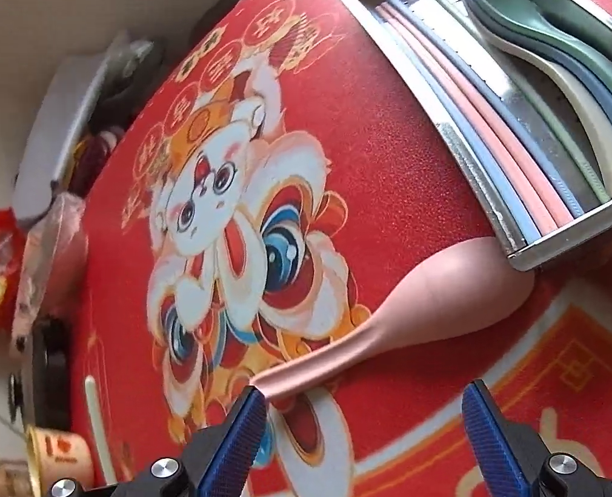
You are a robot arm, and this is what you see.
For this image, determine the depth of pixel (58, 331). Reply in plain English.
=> Pixel (58, 331) is at a depth of 19.7 in.
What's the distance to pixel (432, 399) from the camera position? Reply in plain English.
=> The distance from the camera to pixel (432, 399) is 5.5 in.
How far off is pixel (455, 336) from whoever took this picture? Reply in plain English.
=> Relative to the camera, pixel (455, 336) sits at a depth of 5.2 in.
